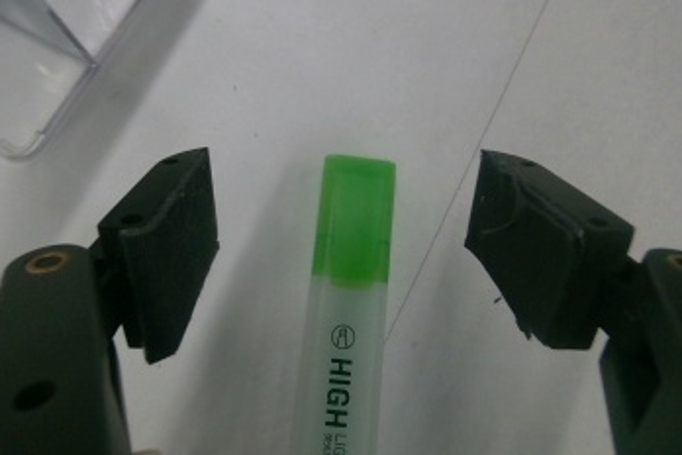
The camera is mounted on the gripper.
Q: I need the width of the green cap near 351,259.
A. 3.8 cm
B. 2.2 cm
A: B
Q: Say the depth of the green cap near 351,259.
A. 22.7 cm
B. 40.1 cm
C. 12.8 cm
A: C
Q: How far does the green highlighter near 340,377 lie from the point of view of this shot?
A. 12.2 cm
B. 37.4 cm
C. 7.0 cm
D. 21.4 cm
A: A
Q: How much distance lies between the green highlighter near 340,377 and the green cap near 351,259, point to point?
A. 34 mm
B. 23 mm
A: A
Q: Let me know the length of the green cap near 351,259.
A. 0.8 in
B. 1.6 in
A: B
